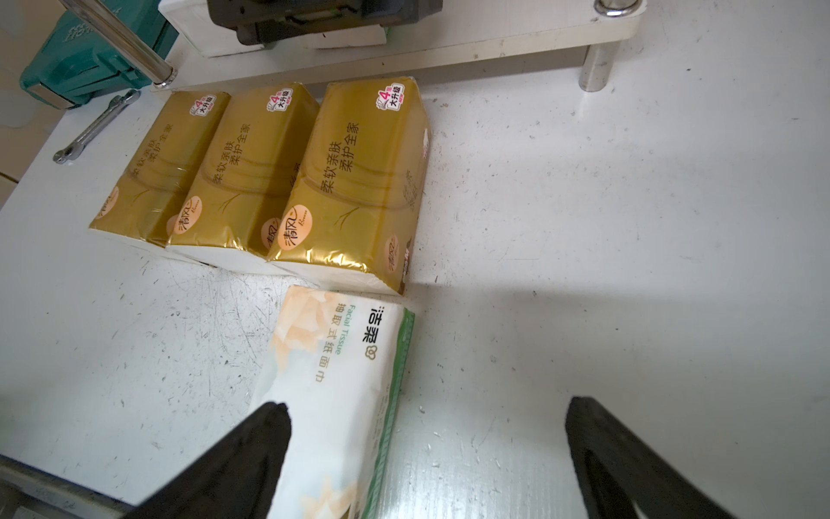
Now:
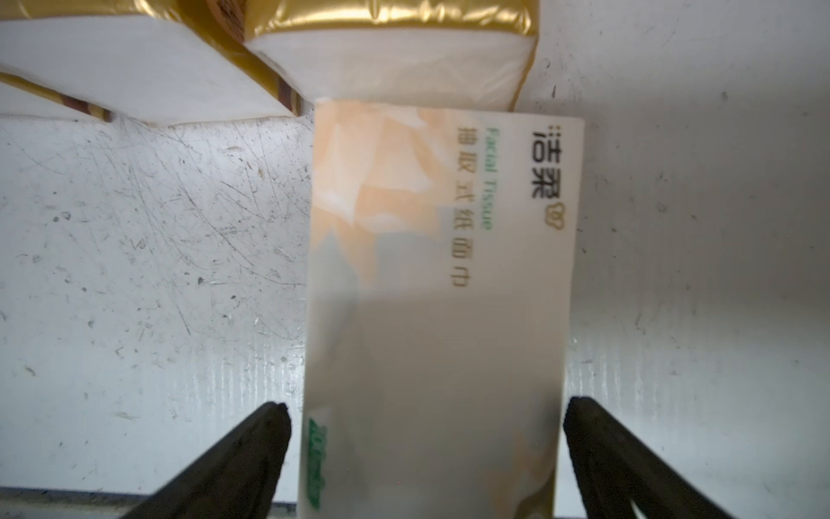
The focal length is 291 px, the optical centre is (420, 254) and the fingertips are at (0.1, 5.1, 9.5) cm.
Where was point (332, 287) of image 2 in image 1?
[269, 376]
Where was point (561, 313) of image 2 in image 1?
[363, 405]
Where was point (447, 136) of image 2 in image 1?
[332, 307]
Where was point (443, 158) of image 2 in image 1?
[326, 317]
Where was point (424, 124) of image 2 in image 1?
[325, 300]
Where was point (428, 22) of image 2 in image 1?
[327, 264]
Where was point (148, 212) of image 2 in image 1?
[215, 317]
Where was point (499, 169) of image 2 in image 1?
[350, 325]
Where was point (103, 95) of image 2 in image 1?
[215, 263]
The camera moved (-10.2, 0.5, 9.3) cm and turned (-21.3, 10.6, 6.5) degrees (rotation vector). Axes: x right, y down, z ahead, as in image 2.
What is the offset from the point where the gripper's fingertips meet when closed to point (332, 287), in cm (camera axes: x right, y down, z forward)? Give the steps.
Same point in image 1: (269, 376)
Lens distortion: small
Corrected for the turn = (269, 376) rotated by (21.3, -10.6, -6.5) degrees = (221, 287)
Disparity in x = 221 - 332 = -111 px
Pixels from centre = 221 - 420 = -199 px
Depth = (focal length × move right - pixels from centre × move ahead) / disparity = (291 × (-10.2) - (-199) × 9.3) / (-111) = (-2968.2 - (-1850.7)) / (-111) = -1117.5 / (-111) = 10.1 cm
Right of the camera = (x - centre x) × depth / focal length = (332 - 420) × 10.1 / 291 = -3.1 cm
Down from the camera = (y - centre y) × depth / focal length = (287 - 254) × 10.1 / 291 = 1.1 cm
From the fingertips = (right, down, depth) - fingertips = (-3.1, 1.1, 10.1) - (0.1, 5.1, 9.5) = (-3.2, -4.0, 0.6) cm
Between the fingers? no
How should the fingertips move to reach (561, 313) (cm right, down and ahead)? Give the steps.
Same point in image 1: (363, 405)
Lens distortion: small
Corrected for the turn = (363, 405) rotated by (21.3, -10.6, -6.5) degrees = (325, 297)
Disparity in x = 325 - 561 = -236 px
Pixels from centre = 325 - 420 = -95 px
Depth = (focal length × move right - pixels from centre × move ahead) / disparity = (291 × (-10.2) - (-95) × 9.3) / (-236) = (-2968.2 - (-883.5)) / (-236) = -2084.7 / (-236) = 8.8 cm
Right of the camera = (x - centre x) × depth / focal length = (561 - 420) × 8.8 / 291 = 4.3 cm
Down from the camera = (y - centre y) × depth / focal length = (313 - 254) × 8.8 / 291 = 1.8 cm
From the fingertips = (right, down, depth) - fingertips = (4.3, 1.8, 8.8) - (0.1, 5.1, 9.5) = (4.2, -3.3, -0.7) cm
Between the fingers? no
